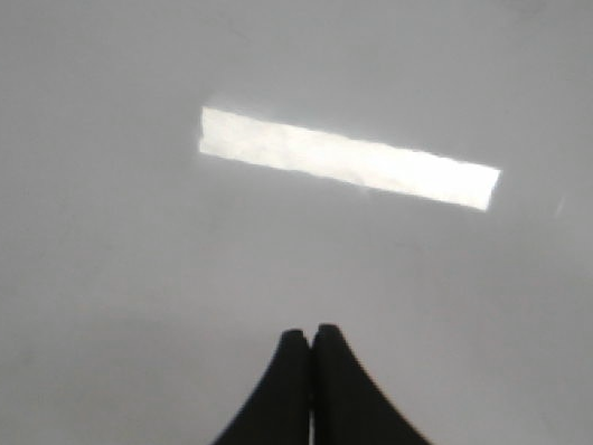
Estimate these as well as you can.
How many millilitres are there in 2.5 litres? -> 2500 millilitres
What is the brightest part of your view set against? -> The bright strip is set against a plain grey surface.
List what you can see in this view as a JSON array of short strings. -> ["grey surface", "bright white strip", "dark gripper"]
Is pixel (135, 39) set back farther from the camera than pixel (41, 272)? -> yes
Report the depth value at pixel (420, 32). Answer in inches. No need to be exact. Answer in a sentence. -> Pixel (420, 32) sits about 11 in away.
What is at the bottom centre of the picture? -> Your dark gripper tips
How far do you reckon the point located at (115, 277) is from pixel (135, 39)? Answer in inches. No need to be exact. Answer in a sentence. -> I'd say 4 in.
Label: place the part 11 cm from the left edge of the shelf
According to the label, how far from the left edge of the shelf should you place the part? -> 11 cm
